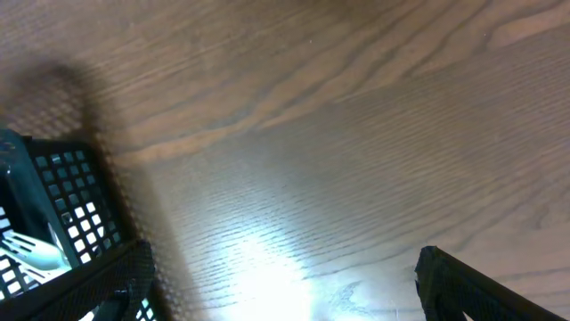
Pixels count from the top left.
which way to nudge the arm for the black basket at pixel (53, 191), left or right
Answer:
left
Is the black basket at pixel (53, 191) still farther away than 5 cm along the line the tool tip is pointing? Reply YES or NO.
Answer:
YES
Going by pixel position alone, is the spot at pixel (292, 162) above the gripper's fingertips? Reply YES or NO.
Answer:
YES
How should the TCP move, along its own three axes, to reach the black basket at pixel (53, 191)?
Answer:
18.1 cm to the left / 4.6 cm down / 12.2 cm forward
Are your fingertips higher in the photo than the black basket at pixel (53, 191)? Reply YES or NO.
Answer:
NO
